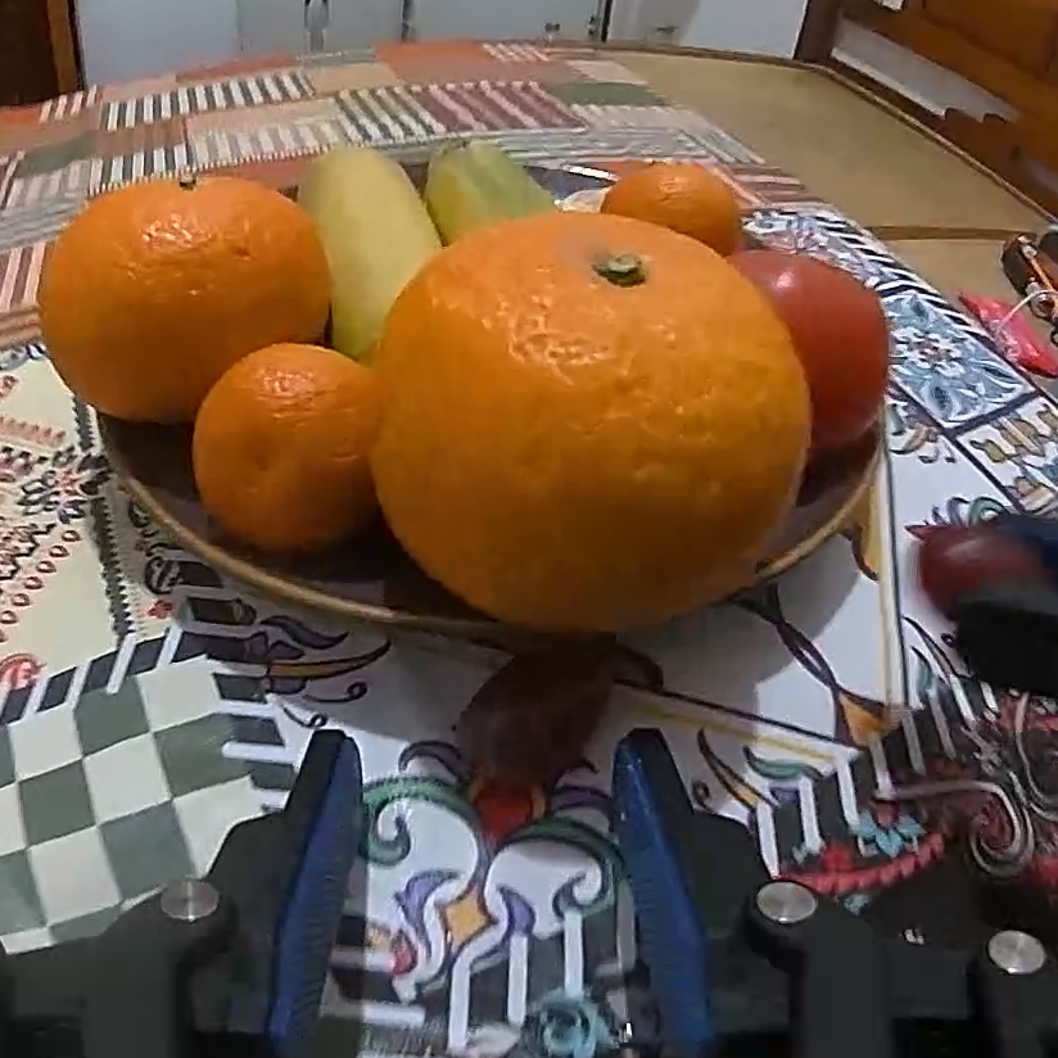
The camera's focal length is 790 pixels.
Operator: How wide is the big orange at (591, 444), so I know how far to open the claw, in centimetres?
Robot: That'd be about 5.7 cm.
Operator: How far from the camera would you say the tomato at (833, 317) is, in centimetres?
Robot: The depth is 14.2 cm.
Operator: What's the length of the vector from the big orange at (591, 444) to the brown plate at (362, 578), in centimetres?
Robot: roughly 6.0 cm
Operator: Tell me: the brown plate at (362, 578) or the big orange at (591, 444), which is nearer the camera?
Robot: The big orange is closer to the camera.
